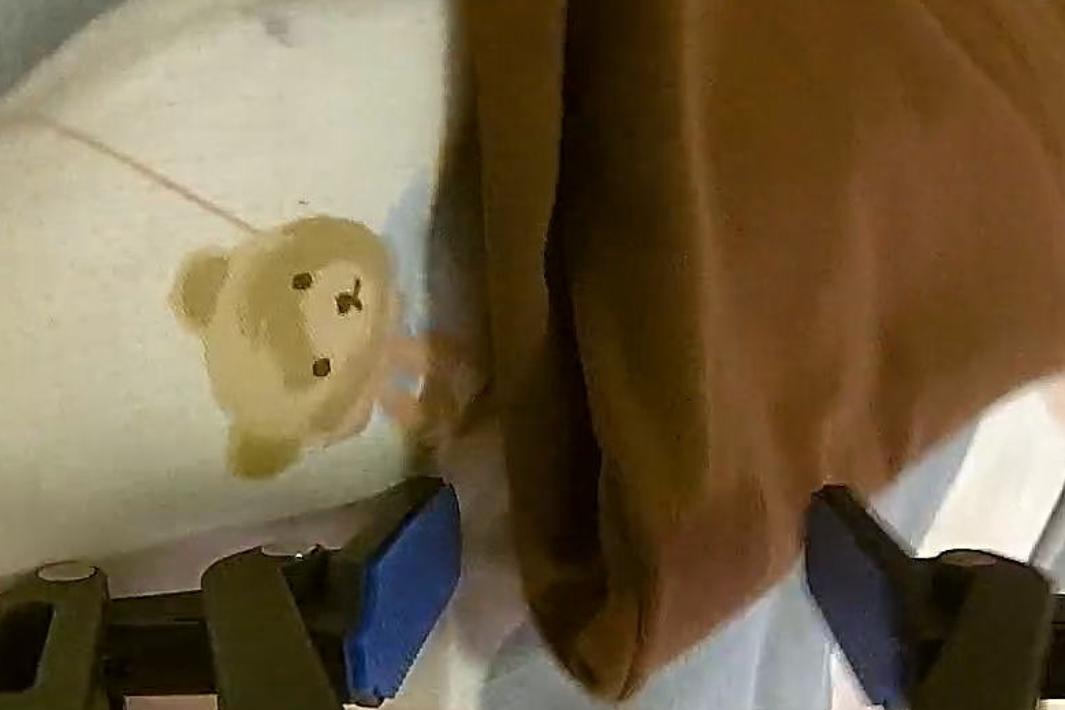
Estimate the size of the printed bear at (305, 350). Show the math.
Actual size ≈ 3.0 cm
Edges: (261, 232), (339, 441)
Size in the image = √((339 - 261)² + (441 - 232)²) = 223 px
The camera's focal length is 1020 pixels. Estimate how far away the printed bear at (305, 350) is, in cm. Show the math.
Distance from the camera = focal length · actual size / size in the image = 1020 · 3.0 / 223 = 13.7 cm
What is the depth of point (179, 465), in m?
0.11
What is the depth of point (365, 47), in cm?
13.8
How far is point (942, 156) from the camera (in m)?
0.24
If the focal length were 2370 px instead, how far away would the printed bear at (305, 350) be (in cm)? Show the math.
Distance from the camera = focal length · actual size / size in the image = 2370 · 3.0 / 223 = 31.9 cm
